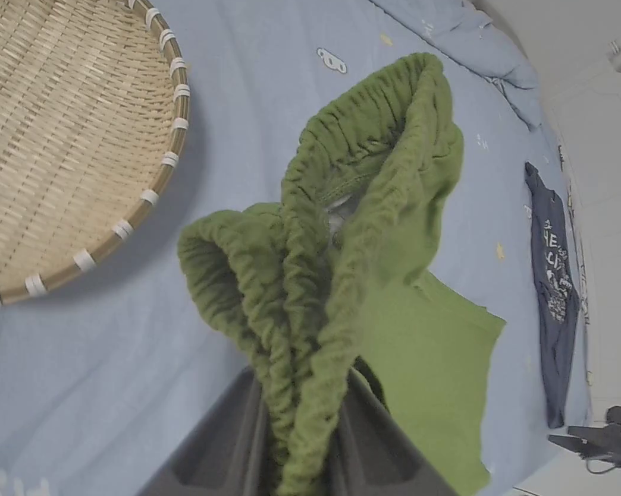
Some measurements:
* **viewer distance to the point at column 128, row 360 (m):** 0.206
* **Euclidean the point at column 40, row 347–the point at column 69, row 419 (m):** 0.057
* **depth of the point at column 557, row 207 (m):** 0.793
